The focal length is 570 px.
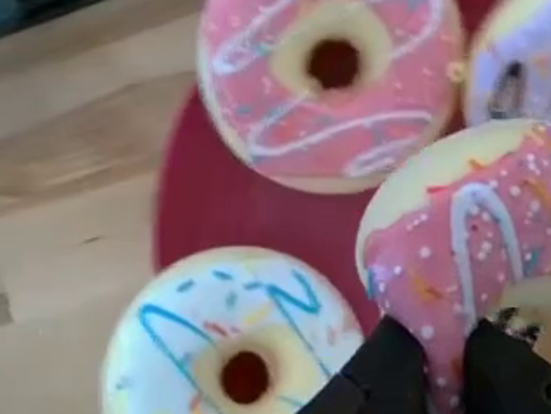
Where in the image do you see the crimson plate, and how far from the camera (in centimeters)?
(196, 194), 21.7 centimeters

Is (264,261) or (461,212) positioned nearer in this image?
(461,212)

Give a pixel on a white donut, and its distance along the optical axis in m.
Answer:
[231, 360], 0.186 m

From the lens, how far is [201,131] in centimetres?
21.6

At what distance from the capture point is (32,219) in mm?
242

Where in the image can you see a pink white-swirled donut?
(325,58)

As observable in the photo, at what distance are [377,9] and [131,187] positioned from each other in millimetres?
119

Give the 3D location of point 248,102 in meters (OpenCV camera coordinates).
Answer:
(-0.007, -0.029, 0.165)

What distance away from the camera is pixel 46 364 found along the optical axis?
0.794 feet

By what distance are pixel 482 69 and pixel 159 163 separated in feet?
0.423

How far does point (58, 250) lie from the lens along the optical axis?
0.785ft

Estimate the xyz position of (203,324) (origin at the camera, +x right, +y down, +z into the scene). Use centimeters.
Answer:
(-2.2, 3.7, 18.4)

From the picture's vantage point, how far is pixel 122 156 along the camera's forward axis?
0.757ft

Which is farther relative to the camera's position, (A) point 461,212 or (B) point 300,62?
(B) point 300,62

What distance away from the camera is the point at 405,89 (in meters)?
0.157

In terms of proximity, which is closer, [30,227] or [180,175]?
[180,175]

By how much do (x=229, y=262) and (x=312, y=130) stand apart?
0.052 meters

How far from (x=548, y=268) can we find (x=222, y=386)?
4.89 inches

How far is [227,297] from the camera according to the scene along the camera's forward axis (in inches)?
7.21

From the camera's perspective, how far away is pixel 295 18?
0.536 ft
